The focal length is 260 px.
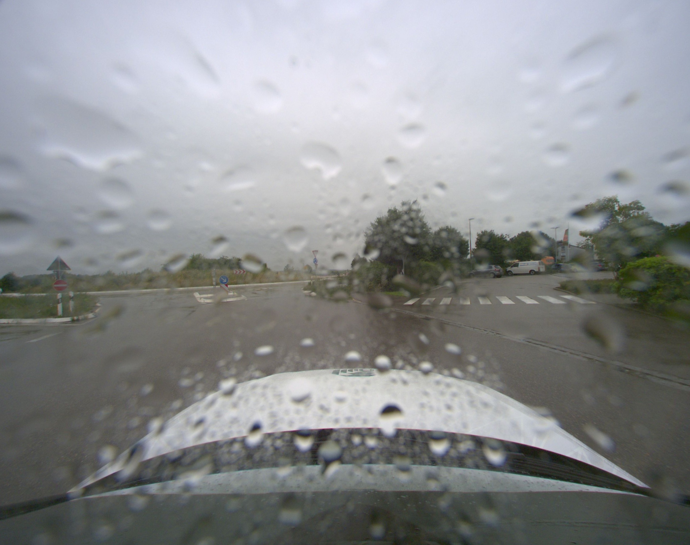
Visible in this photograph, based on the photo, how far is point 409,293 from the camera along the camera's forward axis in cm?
1632

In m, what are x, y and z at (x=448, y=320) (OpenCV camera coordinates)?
(2.99, 1.48, 7.82)

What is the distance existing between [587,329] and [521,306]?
3399 millimetres

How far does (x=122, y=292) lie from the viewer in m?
28.0

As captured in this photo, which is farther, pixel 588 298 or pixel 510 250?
pixel 510 250

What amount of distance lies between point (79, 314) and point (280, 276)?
2939cm

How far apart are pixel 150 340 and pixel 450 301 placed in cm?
1120

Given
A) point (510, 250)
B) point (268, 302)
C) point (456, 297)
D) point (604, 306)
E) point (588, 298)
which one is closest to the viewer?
point (604, 306)

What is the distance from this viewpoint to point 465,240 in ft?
119

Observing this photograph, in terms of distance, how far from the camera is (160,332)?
799cm

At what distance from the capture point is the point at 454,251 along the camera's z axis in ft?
115

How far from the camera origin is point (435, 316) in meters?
8.48

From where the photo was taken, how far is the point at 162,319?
1074cm

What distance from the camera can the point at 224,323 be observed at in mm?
8717

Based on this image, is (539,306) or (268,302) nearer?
(539,306)

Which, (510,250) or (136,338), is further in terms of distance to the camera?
(510,250)

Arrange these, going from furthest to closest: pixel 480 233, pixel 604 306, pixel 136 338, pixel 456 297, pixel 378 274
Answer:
pixel 480 233, pixel 378 274, pixel 456 297, pixel 604 306, pixel 136 338

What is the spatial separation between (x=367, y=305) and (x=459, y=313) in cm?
440

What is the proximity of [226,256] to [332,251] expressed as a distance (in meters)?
33.3

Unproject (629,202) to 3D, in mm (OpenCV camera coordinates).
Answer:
(12483, -3028, 11534)

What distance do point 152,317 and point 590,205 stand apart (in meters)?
20.9

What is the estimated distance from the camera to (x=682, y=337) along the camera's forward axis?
16.2 feet

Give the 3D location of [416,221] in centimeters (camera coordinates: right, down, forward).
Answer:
(450, -331, 1738)
